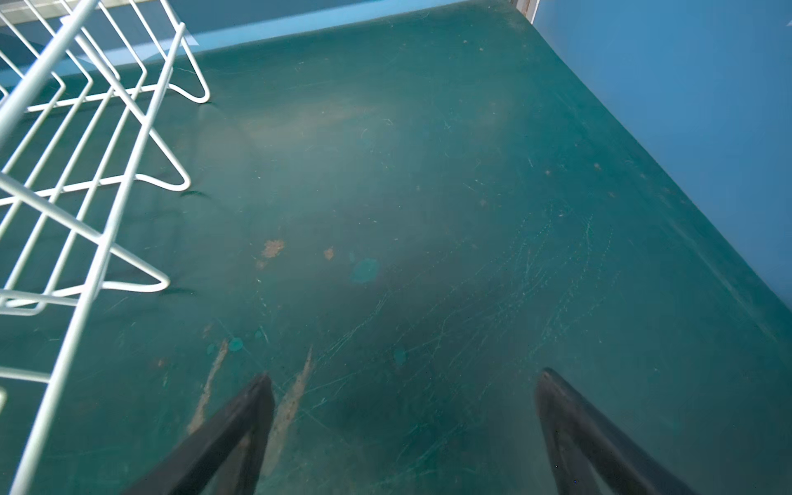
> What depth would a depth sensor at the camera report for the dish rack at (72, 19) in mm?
Approximately 127 millimeters.
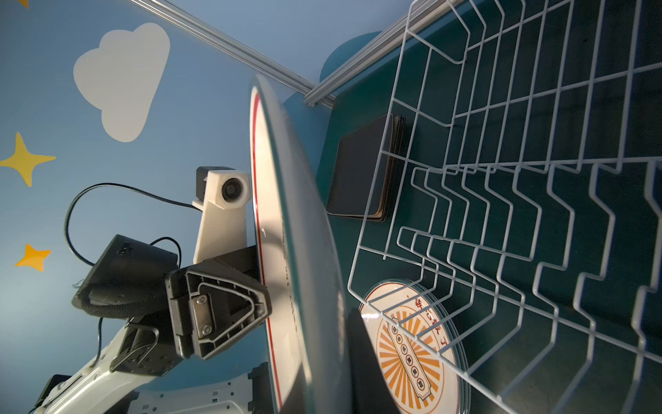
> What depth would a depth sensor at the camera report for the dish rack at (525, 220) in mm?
Approximately 270 millimeters.
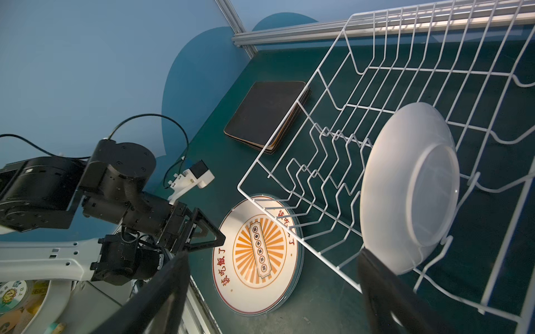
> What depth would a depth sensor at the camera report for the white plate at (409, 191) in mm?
Approximately 183 millimeters.
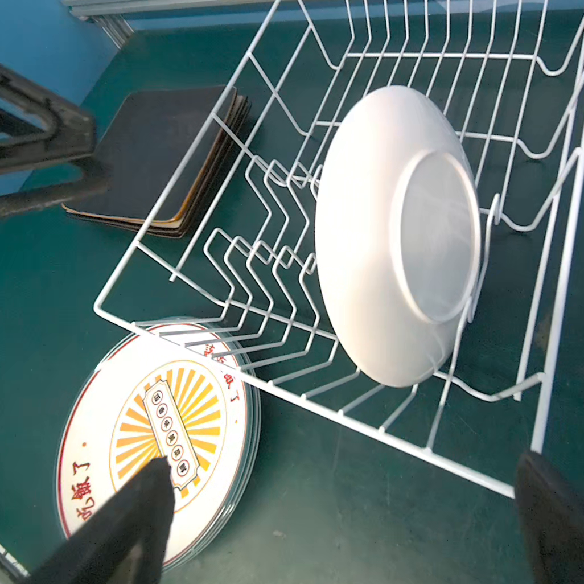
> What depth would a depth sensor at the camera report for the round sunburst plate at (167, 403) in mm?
Approximately 381 millimeters.
